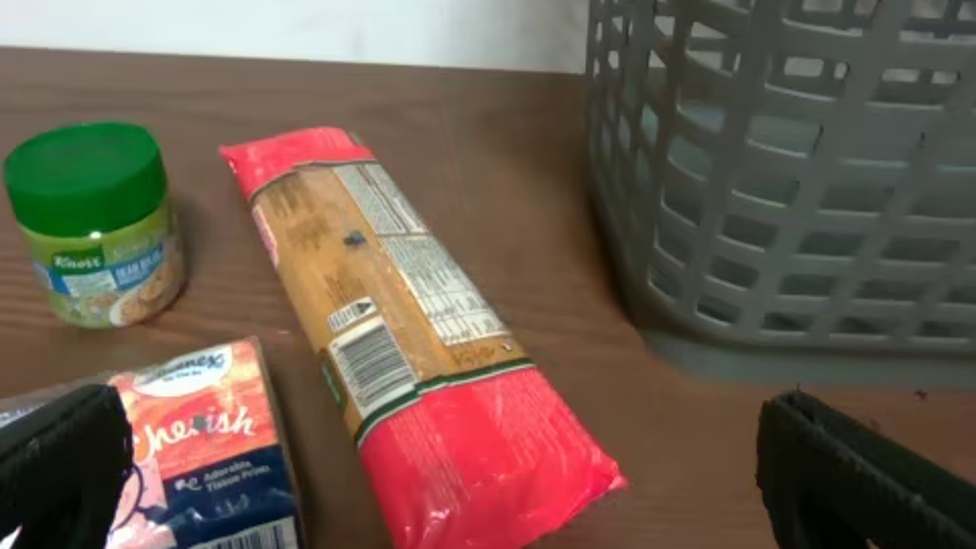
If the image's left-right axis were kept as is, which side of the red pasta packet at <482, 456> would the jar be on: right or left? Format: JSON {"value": "left"}
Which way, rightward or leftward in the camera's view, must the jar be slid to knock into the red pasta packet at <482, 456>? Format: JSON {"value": "rightward"}
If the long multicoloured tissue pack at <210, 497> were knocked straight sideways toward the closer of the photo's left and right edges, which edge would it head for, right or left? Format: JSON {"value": "left"}
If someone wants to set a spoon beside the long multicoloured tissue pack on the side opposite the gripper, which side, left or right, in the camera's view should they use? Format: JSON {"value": "left"}
